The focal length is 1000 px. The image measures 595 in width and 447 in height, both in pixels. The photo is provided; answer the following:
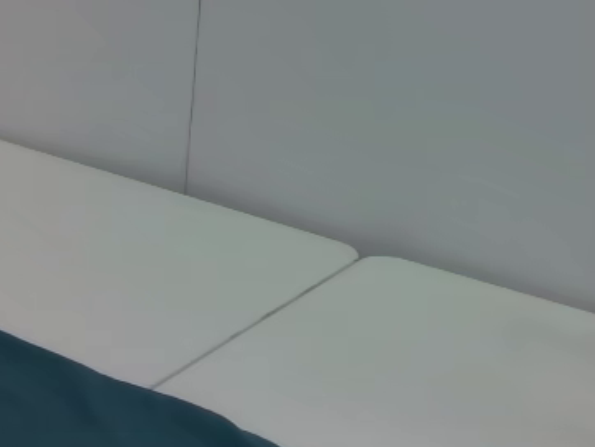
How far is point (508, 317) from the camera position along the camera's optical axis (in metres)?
0.751

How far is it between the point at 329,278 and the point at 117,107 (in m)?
0.309

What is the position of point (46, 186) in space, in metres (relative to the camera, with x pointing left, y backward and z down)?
(0.228, -0.905, -0.034)

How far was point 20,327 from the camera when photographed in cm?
63.2

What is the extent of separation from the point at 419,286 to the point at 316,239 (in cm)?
11.6

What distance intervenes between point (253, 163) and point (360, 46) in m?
0.150

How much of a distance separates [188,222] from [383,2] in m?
0.249

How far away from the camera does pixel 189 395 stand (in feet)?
1.902

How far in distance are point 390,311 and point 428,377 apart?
99 mm

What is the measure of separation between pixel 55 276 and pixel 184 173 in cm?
25.2

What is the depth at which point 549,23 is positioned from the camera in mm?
758

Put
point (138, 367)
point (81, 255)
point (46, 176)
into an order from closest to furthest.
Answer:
1. point (138, 367)
2. point (81, 255)
3. point (46, 176)

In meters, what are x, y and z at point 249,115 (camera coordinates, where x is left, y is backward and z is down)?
(0.044, -0.896, -0.097)

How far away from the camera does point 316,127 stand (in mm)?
867

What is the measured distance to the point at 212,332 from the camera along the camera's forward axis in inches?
26.04

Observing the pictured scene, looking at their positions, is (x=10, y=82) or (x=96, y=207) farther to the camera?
(x=10, y=82)

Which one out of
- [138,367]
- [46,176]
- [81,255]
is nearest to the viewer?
[138,367]

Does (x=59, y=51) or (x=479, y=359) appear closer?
(x=479, y=359)

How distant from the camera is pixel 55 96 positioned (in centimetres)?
99.0

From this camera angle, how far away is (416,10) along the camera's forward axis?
0.803 meters

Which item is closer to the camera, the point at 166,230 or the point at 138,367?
the point at 138,367

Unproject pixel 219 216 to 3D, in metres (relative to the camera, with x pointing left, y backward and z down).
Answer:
(0.070, -0.892, -0.007)

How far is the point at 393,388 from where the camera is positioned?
2.036ft
